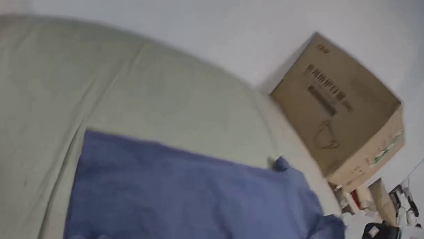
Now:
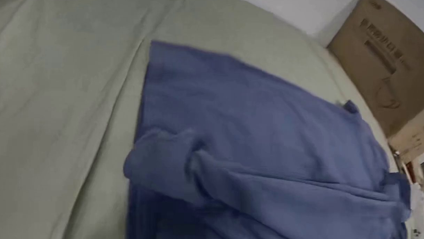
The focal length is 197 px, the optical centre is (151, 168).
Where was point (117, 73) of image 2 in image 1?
[53, 168]
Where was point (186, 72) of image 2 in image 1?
[113, 164]
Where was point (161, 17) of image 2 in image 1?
[103, 92]
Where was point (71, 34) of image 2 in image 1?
[18, 114]
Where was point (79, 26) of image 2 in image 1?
[26, 103]
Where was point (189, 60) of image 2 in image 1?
[118, 149]
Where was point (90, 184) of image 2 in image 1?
out of view
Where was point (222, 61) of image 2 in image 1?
[150, 145]
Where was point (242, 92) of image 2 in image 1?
[163, 179]
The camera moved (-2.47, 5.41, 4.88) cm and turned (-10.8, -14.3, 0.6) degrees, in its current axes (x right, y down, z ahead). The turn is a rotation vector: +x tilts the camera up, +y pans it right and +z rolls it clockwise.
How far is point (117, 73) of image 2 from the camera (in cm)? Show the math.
Same point in image 1: (53, 168)
Lens distortion: too large to triangulate
Estimated depth ≈ 18.4 cm
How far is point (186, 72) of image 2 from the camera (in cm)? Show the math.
Same point in image 1: (113, 164)
Lens distortion: too large to triangulate
Estimated depth ≈ 20.2 cm
